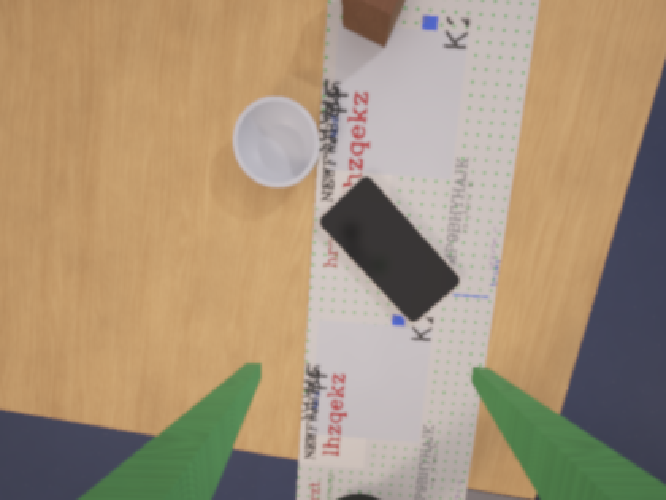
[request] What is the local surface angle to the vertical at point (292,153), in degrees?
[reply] 90
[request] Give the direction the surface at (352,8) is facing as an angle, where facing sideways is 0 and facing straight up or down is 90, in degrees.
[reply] 0
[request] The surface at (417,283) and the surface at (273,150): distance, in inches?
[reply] 7.9
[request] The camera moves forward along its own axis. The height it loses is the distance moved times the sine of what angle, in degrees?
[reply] 85
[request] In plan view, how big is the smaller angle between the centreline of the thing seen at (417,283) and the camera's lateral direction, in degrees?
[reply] 47
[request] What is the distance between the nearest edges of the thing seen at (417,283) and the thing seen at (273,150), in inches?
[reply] 1.4
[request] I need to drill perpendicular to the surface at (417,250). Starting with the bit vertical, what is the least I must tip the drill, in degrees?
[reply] 0
